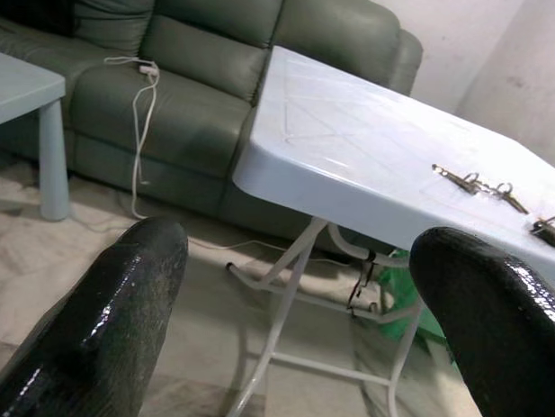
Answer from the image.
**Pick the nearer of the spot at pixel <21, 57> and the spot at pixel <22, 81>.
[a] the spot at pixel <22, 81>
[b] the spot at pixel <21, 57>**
a

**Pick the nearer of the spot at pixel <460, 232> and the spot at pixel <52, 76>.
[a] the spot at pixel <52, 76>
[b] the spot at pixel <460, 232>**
b

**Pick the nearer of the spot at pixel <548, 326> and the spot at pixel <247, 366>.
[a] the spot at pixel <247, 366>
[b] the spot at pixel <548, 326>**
b

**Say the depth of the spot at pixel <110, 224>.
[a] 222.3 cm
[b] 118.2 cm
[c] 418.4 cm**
b

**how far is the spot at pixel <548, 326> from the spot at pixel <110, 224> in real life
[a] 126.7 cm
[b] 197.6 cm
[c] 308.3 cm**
a

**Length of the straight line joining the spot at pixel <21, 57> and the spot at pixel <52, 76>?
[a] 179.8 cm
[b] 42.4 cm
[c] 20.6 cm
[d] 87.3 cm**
c

